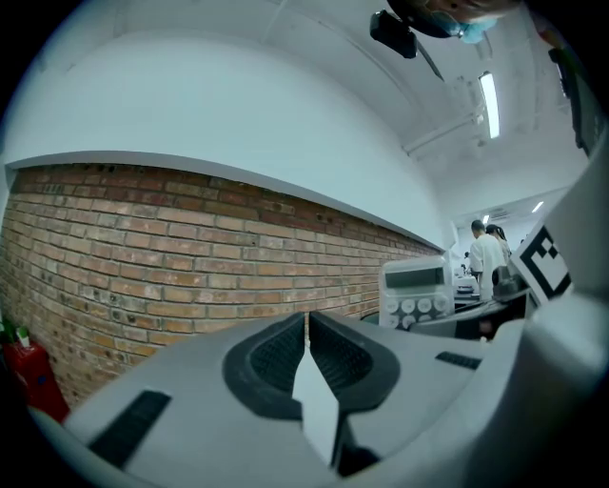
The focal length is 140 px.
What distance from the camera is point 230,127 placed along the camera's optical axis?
433 mm

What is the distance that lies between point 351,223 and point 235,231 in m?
0.685

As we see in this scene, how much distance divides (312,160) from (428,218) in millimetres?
1921

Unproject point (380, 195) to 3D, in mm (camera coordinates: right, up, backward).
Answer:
(526, 334, -915)

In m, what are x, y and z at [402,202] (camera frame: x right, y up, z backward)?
(0.867, 0.366, -1.119)

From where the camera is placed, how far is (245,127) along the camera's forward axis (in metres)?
0.468

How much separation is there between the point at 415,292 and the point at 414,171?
2.340 metres

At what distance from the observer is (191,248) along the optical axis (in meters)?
0.452

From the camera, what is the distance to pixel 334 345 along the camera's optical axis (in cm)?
7.7

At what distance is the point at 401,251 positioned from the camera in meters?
1.232

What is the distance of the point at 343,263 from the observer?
80.9cm

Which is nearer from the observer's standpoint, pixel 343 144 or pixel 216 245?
pixel 216 245

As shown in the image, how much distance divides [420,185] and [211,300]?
2520mm

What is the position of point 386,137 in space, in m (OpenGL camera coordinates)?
(0.946, 1.225, -1.311)

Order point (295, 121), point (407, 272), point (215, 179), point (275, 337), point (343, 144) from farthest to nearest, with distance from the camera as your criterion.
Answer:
1. point (343, 144)
2. point (295, 121)
3. point (215, 179)
4. point (407, 272)
5. point (275, 337)

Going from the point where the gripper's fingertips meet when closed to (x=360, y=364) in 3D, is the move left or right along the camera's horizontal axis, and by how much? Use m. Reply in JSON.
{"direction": "right", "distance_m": 0.019}

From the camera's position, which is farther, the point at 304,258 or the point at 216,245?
the point at 304,258

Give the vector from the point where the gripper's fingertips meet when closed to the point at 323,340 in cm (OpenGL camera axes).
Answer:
(0.4, -1.4, 2.2)

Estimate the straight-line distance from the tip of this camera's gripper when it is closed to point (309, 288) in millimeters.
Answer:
586

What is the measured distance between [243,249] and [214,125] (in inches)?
19.84

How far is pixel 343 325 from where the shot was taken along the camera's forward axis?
0.273 ft

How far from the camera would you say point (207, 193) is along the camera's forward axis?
0.504 metres

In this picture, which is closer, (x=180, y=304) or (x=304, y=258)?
(x=180, y=304)

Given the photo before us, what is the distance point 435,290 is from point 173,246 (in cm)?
69.6

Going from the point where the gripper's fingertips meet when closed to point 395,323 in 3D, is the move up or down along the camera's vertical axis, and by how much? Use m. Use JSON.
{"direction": "down", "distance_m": 0.051}

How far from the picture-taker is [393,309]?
15.9 cm

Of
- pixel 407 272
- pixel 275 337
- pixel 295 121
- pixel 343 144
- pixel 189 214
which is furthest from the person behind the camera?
pixel 343 144
